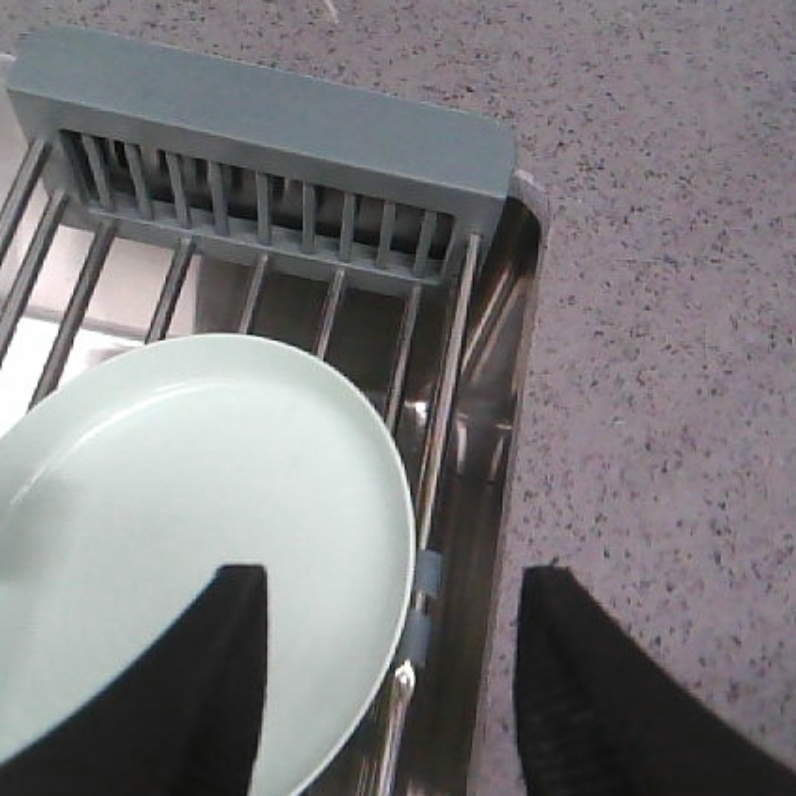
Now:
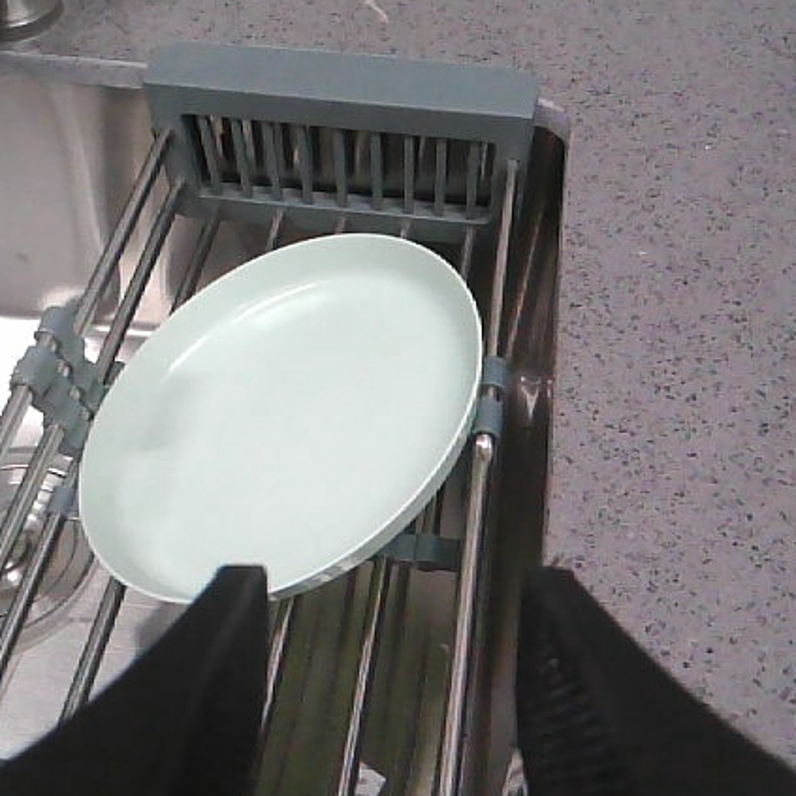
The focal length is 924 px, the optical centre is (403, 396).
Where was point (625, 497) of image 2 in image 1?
hidden
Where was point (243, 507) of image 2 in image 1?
hidden
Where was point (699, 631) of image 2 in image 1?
out of view
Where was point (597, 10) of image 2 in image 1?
[599, 31]
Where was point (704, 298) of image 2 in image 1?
[684, 496]
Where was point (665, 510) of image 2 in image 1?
out of view
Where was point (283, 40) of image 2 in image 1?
[200, 32]
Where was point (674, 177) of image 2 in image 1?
[666, 308]
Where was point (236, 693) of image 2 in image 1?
on the gripper
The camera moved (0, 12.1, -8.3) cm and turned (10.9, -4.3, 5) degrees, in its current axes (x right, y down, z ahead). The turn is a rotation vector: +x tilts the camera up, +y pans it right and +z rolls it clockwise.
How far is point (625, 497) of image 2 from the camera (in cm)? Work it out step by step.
Same point in image 1: hidden, so can't triangulate
Depth: about 31.8 cm
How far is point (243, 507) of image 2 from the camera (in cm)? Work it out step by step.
Same point in image 1: hidden, so can't triangulate
Depth: about 36.7 cm
